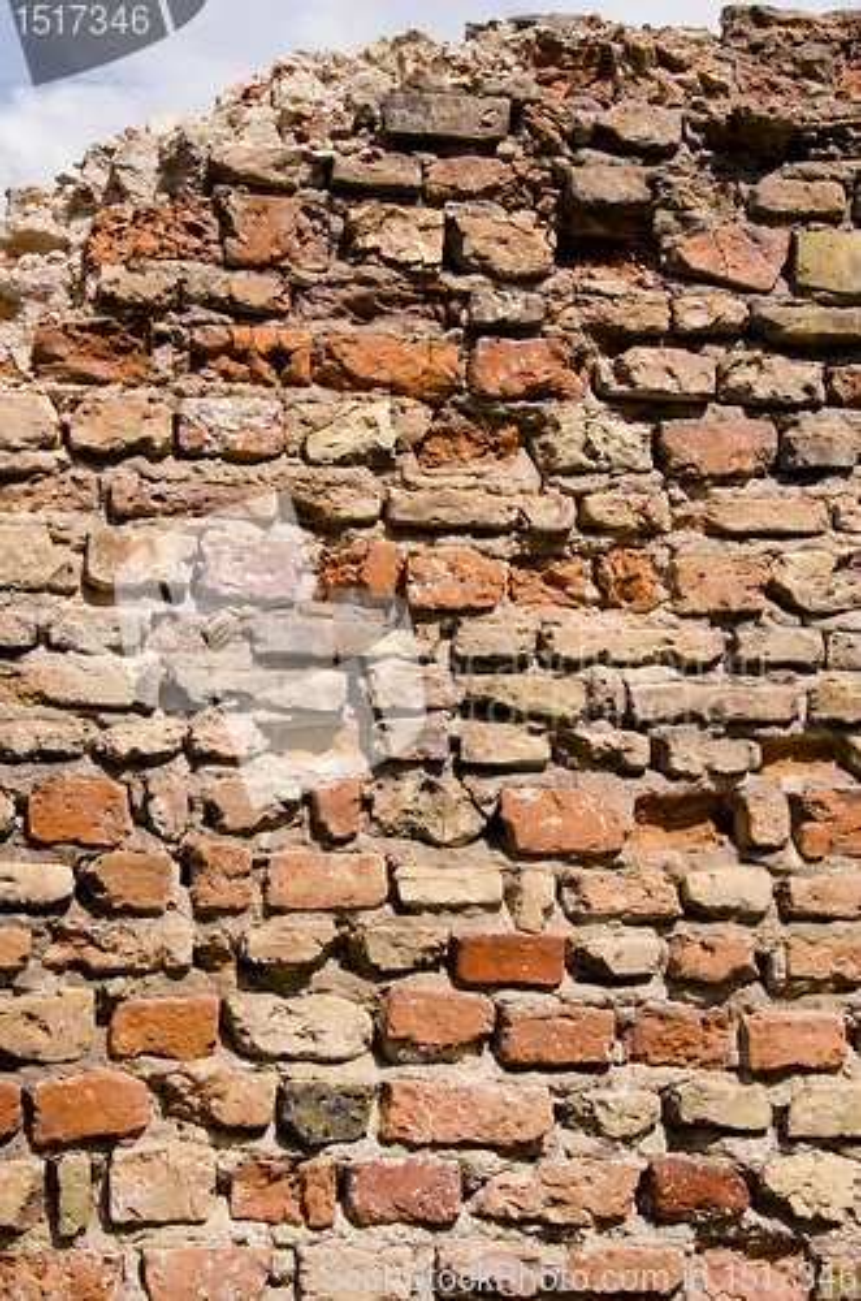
Operator: what length is the red brick at pixel 464,1112
Use meters.
Robot: 0.27 m
